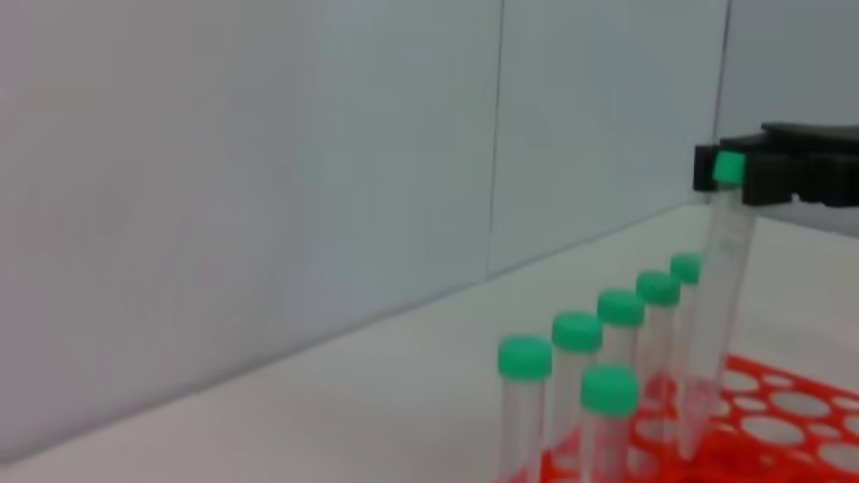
The real-world width of the green cap at pixel column 609, row 388 is close to 20 mm.
The Euclidean distance from the green cap at pixel column 609, row 388 to the test tube at pixel column 575, row 335 measures 49 mm.
The green cap at pixel column 609, row 388 sits 326 mm from the camera.
